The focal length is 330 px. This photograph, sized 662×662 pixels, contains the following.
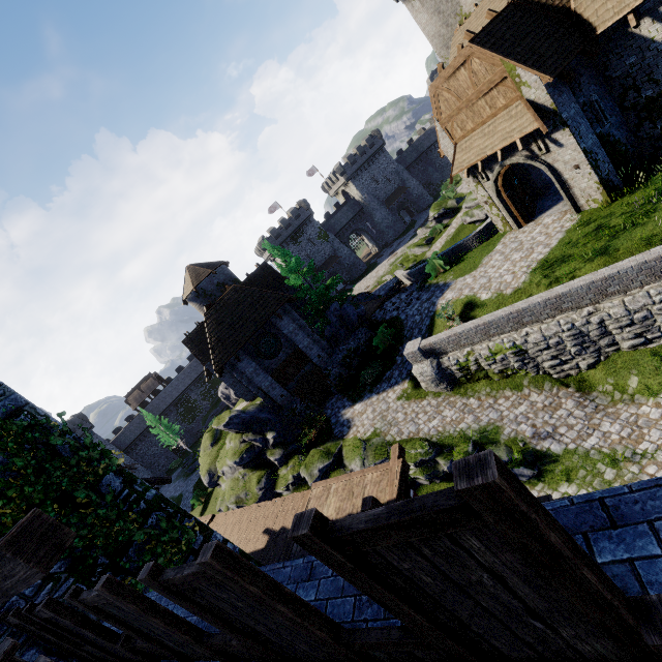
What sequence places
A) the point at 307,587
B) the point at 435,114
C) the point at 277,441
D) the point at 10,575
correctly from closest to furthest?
the point at 10,575 < the point at 307,587 < the point at 435,114 < the point at 277,441

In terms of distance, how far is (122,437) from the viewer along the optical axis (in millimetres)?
57250

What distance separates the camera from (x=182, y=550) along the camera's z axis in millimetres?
8211

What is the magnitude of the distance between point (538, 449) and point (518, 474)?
1.26 metres

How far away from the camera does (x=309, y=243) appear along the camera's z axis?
200 ft

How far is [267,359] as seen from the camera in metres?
23.3

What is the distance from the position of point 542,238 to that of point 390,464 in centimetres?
1398

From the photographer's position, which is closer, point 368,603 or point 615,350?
point 368,603

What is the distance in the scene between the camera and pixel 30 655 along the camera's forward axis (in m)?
5.96

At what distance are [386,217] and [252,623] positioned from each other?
218 feet

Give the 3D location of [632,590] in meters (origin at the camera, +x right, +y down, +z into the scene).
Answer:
(1.75, 1.50, 1.92)

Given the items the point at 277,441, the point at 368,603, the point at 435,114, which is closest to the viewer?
the point at 368,603

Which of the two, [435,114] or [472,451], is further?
[435,114]

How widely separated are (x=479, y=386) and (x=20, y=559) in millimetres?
17323

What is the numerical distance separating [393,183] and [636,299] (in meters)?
59.5

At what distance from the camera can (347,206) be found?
213 feet

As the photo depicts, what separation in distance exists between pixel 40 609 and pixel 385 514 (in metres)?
6.01

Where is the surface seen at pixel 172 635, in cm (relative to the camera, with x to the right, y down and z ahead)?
(-176, 337, 366)

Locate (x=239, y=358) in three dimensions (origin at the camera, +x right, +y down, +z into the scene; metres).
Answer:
(-6.11, 1.83, 22.08)

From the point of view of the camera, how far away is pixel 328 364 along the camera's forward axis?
24.0 meters

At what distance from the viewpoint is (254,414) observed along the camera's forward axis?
2295 centimetres

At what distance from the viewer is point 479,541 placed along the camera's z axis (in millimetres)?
1386

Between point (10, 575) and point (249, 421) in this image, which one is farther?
point (249, 421)
